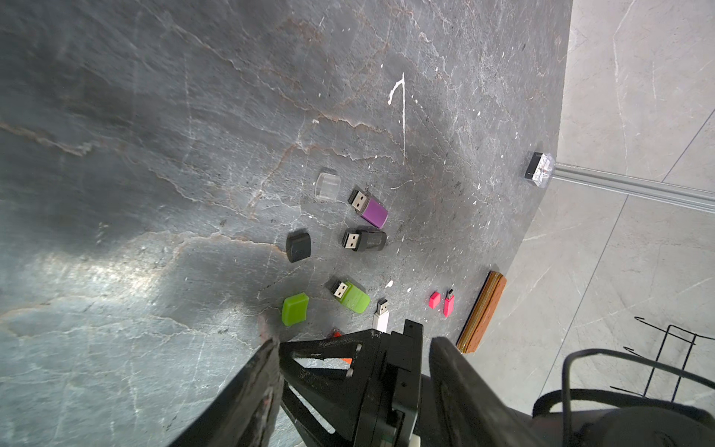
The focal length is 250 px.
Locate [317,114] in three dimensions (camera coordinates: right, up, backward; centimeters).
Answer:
(-2.3, 5.6, -15.1)

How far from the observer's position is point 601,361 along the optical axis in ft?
2.09

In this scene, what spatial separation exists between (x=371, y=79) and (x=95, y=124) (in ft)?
0.47

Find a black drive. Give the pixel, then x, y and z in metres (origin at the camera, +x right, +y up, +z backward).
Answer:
(363, 239), at (0.006, -0.020, -0.208)

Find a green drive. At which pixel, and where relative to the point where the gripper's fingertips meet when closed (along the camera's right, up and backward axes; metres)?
[350, 296], offset (-0.005, -0.018, -0.124)

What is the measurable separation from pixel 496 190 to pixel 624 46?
13.55 inches

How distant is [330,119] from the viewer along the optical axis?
159 mm

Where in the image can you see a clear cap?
(328,185)

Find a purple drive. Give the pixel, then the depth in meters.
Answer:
(373, 211), 0.206 meters

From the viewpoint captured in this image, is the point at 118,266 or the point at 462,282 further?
the point at 462,282

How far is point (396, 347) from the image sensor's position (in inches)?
6.09

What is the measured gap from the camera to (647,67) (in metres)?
0.47

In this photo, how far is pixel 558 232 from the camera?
2.578 feet

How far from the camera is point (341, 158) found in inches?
6.90

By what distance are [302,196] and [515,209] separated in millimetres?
576

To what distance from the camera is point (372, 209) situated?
0.20 meters

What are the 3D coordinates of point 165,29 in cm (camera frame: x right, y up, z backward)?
(-7.3, 6.6, -9.6)

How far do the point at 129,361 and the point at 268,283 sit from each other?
0.240 ft

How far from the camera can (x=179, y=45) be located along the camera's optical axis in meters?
0.10

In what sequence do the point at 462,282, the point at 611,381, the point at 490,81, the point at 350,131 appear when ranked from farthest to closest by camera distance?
the point at 611,381
the point at 462,282
the point at 490,81
the point at 350,131

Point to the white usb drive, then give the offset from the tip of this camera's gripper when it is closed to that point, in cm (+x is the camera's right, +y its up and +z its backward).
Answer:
[382,320], offset (2.9, -6.2, -18.5)

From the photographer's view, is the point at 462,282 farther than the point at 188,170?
Yes
